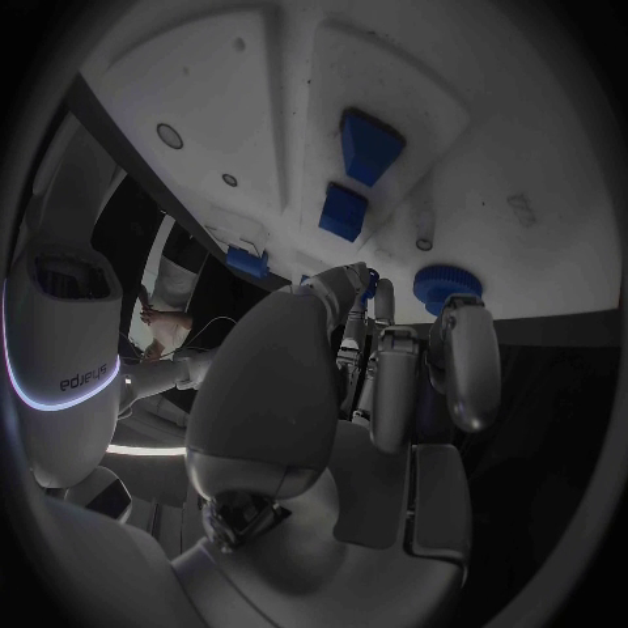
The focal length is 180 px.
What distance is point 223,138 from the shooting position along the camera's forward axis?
0.231 feet

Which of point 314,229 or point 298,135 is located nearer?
point 298,135

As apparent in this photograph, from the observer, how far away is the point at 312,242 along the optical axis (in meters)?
0.171

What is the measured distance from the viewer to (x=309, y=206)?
0.107m

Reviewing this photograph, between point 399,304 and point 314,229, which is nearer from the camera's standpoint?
point 314,229

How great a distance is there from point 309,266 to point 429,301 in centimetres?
13.1

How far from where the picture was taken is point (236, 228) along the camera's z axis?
0.555 ft

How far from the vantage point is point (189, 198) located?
0.540ft

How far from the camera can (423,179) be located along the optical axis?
65 mm

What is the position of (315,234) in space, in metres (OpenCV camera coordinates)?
(-0.001, -0.052, 0.137)

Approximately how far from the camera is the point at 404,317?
25.2 cm

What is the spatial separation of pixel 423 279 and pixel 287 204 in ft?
0.383

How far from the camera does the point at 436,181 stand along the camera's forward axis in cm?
6.2

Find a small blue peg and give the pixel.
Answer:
[373, 280]

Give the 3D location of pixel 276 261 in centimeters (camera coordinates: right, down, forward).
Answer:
(-6.4, -6.8, 27.0)

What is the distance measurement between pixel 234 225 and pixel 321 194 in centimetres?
12.0

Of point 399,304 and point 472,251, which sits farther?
point 399,304

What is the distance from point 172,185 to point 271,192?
0.491 feet
